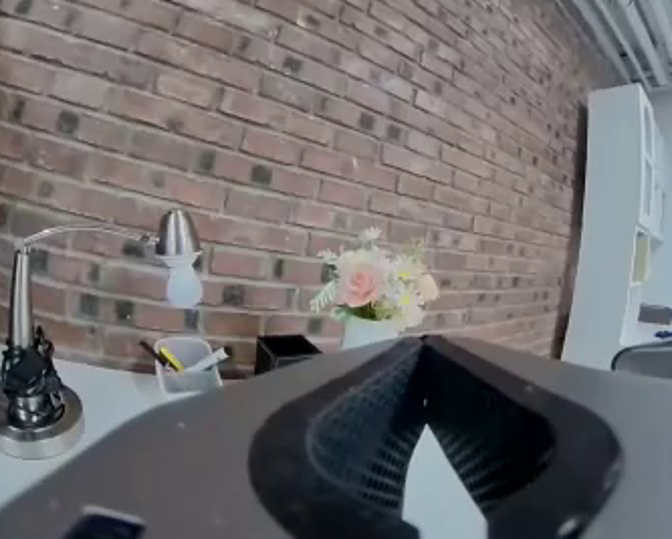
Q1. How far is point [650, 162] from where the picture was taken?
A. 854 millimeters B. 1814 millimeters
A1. A

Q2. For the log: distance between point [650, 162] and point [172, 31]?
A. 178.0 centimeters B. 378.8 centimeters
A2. A

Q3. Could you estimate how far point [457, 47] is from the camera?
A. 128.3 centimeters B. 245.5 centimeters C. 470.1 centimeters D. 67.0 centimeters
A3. D

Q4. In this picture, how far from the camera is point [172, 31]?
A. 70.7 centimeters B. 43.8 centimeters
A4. B

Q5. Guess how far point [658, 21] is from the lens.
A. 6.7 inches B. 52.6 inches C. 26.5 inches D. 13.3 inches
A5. C

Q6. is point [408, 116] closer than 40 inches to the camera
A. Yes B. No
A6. A

